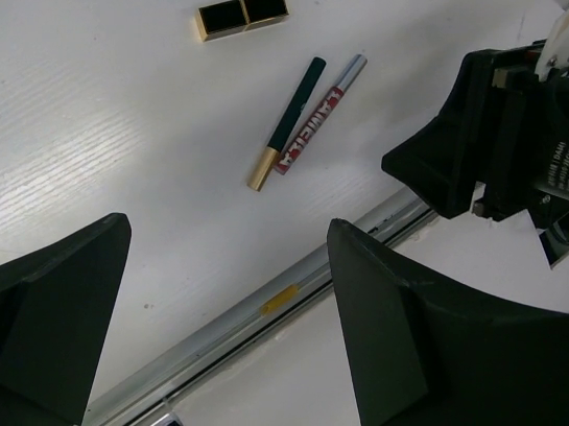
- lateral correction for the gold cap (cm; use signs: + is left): -3
